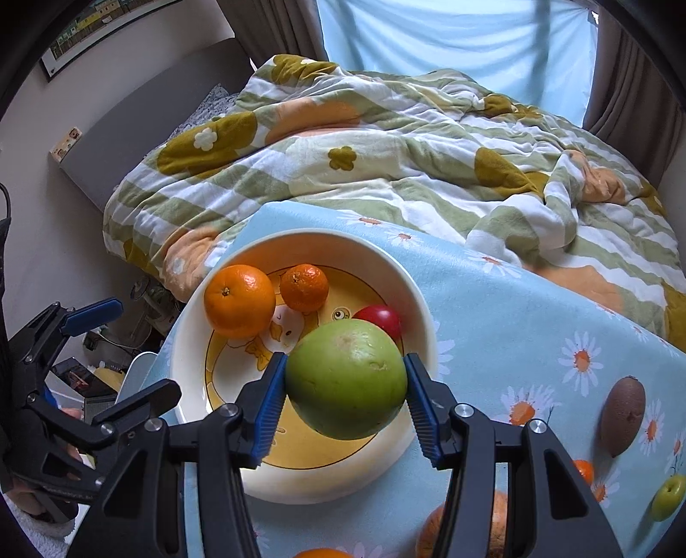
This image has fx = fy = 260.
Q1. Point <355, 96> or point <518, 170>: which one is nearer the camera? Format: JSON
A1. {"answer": "point <518, 170>"}

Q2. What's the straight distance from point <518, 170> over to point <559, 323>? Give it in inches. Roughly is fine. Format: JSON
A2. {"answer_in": 17}

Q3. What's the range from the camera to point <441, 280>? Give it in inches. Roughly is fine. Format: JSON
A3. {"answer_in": 8}

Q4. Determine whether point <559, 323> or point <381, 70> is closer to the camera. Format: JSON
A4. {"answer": "point <559, 323>"}

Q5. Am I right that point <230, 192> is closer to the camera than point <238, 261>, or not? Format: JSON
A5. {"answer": false}

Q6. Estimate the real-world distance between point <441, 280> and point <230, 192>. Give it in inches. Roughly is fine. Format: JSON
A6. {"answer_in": 23}

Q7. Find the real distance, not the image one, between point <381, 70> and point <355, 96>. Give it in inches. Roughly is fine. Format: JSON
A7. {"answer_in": 29}

